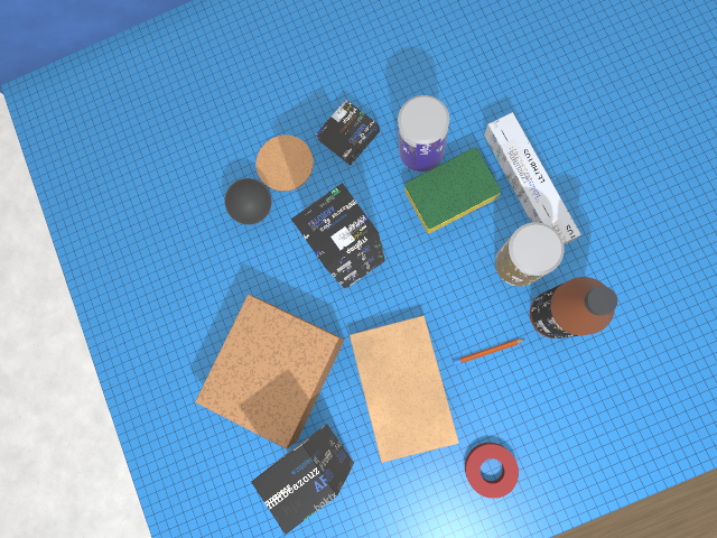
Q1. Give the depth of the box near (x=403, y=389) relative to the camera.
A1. Approximately 0.795 metres.

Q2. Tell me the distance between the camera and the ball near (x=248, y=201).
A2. Approximately 0.814 metres.

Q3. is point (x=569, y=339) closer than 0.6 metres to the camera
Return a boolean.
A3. False

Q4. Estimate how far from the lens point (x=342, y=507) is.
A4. Approximately 0.806 metres.

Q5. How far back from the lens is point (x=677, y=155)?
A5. Approximately 0.838 metres.

